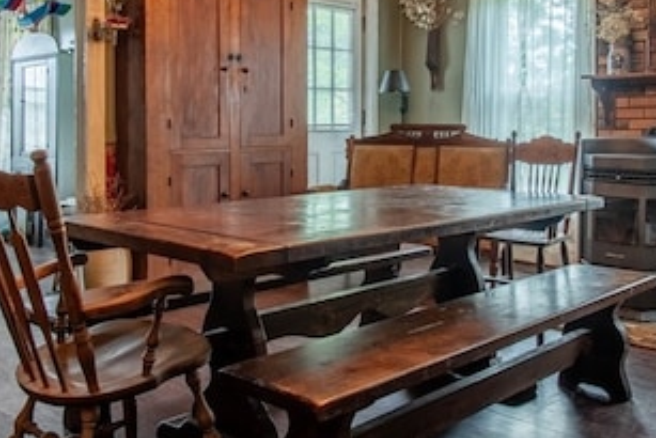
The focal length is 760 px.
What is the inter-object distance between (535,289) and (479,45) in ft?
11.4

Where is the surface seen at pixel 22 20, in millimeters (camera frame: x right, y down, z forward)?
(-2883, -1889, 7286)

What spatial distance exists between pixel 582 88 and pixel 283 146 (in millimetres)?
2152

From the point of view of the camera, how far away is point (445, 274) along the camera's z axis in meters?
3.22

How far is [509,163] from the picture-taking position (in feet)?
14.6

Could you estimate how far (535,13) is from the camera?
5.54 m

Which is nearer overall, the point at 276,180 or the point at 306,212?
the point at 306,212

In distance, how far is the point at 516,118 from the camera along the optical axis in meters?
5.70

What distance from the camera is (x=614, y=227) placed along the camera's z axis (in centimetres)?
437

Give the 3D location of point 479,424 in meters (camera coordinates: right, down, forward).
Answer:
(0.54, 0.73, 2.74)

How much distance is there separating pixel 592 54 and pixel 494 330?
3.53 m

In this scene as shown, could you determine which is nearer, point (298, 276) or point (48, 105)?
point (298, 276)

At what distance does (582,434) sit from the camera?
2.63 meters

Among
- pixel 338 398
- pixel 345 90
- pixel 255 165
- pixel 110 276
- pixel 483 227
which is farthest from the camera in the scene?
pixel 345 90

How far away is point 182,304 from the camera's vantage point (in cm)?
256

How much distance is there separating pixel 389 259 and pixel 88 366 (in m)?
1.86

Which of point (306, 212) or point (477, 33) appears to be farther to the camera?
point (477, 33)

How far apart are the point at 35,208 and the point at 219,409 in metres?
1.02

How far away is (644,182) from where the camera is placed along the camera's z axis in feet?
13.7

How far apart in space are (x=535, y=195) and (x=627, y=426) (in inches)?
41.3

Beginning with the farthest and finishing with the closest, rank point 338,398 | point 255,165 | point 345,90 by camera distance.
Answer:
point 345,90 > point 255,165 > point 338,398

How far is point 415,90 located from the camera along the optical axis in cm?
640

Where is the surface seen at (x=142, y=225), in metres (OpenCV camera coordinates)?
(-0.56, 0.02, 2.34)
